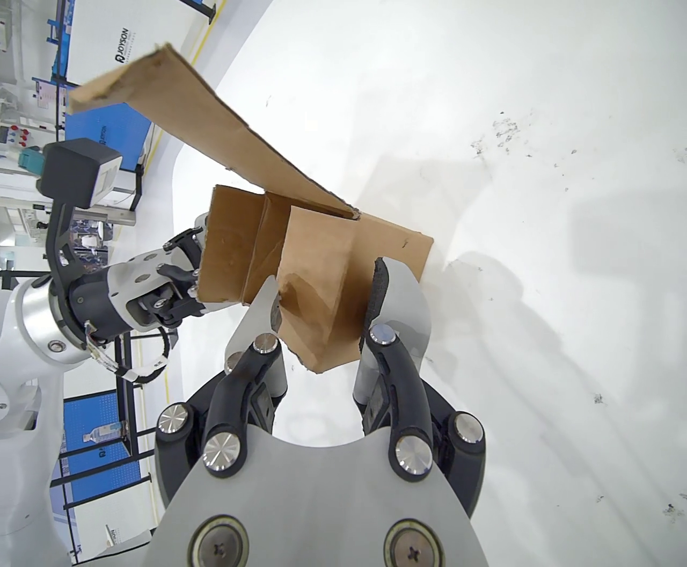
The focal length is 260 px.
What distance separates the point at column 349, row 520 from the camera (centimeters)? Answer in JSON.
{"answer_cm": 4.7}

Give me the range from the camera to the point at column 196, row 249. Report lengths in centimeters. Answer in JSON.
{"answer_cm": 24.9}

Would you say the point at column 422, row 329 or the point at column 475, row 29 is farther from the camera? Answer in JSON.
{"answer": "point at column 475, row 29"}

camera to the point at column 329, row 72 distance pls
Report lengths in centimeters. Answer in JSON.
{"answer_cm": 22.9}

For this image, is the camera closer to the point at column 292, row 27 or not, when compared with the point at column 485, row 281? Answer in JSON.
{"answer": false}

